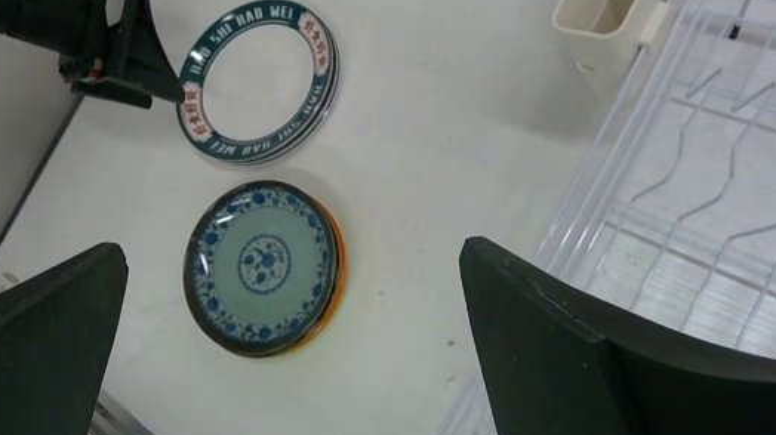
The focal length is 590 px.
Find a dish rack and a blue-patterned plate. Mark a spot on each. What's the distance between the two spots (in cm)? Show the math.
Dish rack: pixel (667, 230), depth ≈ 41.6 cm
Blue-patterned plate: pixel (261, 249), depth ≈ 51.7 cm
Offset across the image ≈ 30.0 cm
Depth offset = 51.7 − 41.6 = 10.1 cm
Straight-line distance = √(offset across the image² + depth offset²) = √(30.0² + 10.1²) = 31.7 cm
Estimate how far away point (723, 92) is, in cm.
42.7
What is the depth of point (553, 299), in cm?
9.8
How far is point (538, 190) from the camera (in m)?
0.46
